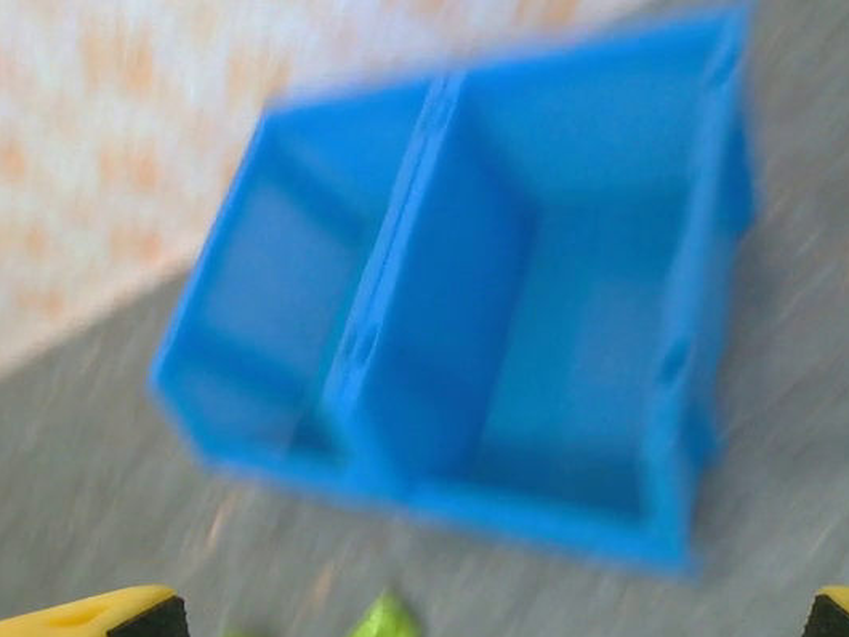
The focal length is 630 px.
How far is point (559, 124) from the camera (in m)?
0.349
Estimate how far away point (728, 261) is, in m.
0.335
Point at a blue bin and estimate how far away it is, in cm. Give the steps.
Position in the image: (455, 308)
Edge pixels: (419, 514), (497, 61)
Size in the image = sqrt((497 - 419)^2 + (514 - 61)^2) = 460 px
Real size ≈ 23.6 cm
Depth = focal length * real size / size in the image = 630 * 23.6 / 460 = 32.3 cm
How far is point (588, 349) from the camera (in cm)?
36.3
